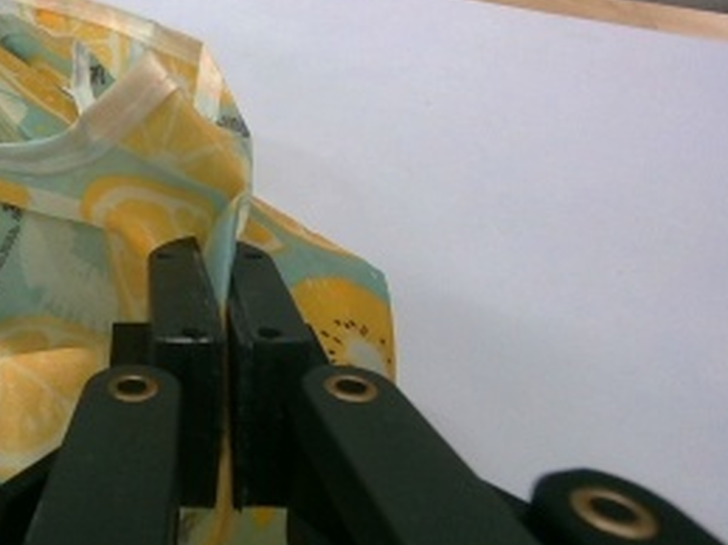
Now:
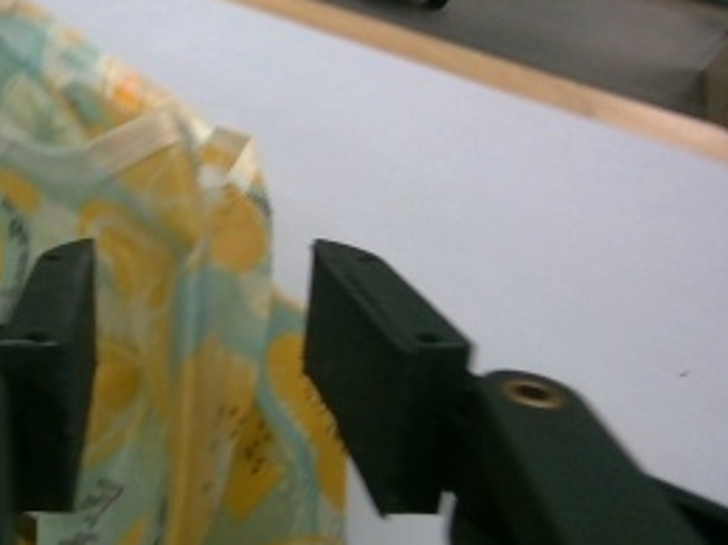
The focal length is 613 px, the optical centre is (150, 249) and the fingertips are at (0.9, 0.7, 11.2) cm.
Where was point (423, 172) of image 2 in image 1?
[464, 101]
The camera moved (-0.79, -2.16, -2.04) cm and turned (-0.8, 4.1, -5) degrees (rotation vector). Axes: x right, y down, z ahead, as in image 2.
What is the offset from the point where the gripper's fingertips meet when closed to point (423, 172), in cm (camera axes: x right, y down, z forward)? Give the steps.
Same point in image 1: (464, 101)
Lens distortion: small
With the camera's turn undone = (464, 101) rotated by (0.8, -4.1, 5) degrees = (423, 122)
Disparity in y = 122 - 172 = -50 px
Pixels from centre = 122 - 249 = -127 px
Depth = (focal length * move down - pixels from centre * move ahead) / disparity = (613 * (-2.16) - (-127) * (-2.04)) / (-50) = (-1324.08 - 259.08) / (-50) = -1583.16 / (-50) = 31.7 cm
Right of the camera = (x - centre x) * depth / focal length = (423 - 150) * 31.7 / 613 = 14.1 cm
Down from the camera = (y - centre y) * depth / focal length = (172 - 249) * 31.7 / 613 = -4.0 cm
Offset = (right, down, depth) - fingertips = (14.1, -4.0, 31.7) - (0.9, 0.7, 11.2) = (13.2, -4.7, 20.5) cm
Between the fingers? no
